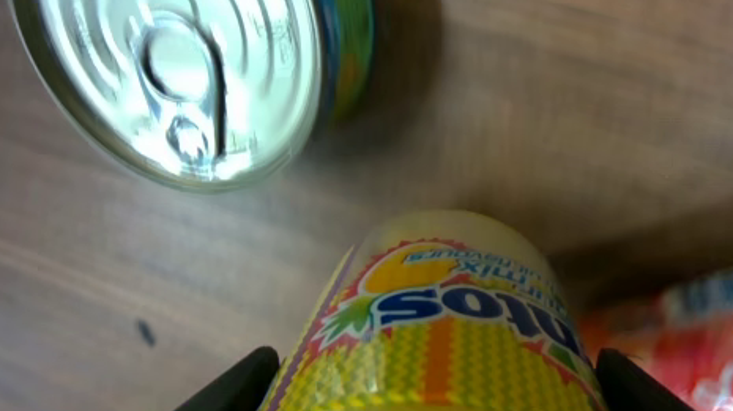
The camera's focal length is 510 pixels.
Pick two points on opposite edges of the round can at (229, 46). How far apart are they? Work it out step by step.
Physical size ~ 7.9 cm
Endpoints: (26, 46), (371, 46)
Size in pixels = 371 - 26 = 345 px
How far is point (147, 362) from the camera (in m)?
0.219
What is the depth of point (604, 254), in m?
0.141
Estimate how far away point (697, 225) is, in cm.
13.1
